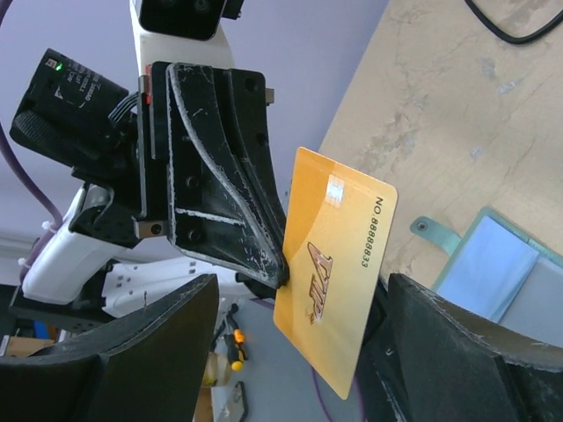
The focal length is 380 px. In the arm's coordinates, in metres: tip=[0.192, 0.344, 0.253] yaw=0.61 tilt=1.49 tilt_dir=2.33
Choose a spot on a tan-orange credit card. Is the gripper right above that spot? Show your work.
Tan-orange credit card: at (335, 265)
Going straight down, the gripper lands at: (314, 286)
Offset right in the image: about 0.015 m
Offset up in the image: about 0.003 m
Image right, in the arm's axes = (cos(yaw), sin(yaw)) = (cos(0.61), sin(0.61)) = (0.820, 0.573)
Image up, in the arm's axes = (-sin(yaw), cos(yaw)) = (-0.573, 0.820)
Move = offset right * image right + offset up * image up = 0.015 * (0.820, 0.573) + 0.003 * (-0.573, 0.820) = (0.011, 0.011) m
New position = tip + move = (0.192, 0.344) + (0.011, 0.011) = (0.203, 0.355) m
Distance to move = sqrt(0.011^2 + 0.011^2) = 0.016 m
Lined up (within 0.02 m)? 0.016 < 0.02, so yes
